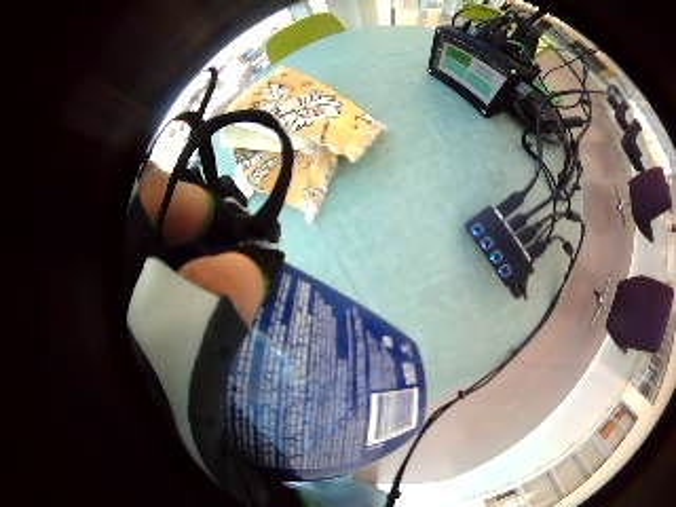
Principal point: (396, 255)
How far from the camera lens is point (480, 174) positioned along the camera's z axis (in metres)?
0.193

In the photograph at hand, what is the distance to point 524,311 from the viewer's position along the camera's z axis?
0.209 meters

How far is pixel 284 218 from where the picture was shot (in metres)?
0.204

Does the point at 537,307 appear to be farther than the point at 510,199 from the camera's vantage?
Yes

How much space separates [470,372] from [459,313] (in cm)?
11.9

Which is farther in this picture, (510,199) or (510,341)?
(510,341)

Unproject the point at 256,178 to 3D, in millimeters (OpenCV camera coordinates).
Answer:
(-200, -111, 177)

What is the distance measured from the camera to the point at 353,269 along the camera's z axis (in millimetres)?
207

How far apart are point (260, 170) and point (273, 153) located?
0.030 meters

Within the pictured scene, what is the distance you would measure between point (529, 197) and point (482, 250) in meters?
0.124

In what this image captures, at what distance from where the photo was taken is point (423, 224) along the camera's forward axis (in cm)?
20.1

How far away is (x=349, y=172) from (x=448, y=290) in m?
0.194

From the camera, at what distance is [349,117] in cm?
15.2

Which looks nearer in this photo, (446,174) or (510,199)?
(510,199)

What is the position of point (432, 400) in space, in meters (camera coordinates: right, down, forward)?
(0.062, 0.251, 0.226)

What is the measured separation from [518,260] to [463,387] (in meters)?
0.230

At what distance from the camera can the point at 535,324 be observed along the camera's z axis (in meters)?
0.212

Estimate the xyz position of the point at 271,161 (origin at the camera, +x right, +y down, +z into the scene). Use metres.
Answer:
(-0.178, -0.134, 0.180)

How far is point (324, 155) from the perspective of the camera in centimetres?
18.5

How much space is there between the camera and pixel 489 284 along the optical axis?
0.674 feet

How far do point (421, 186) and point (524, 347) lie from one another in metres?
0.311
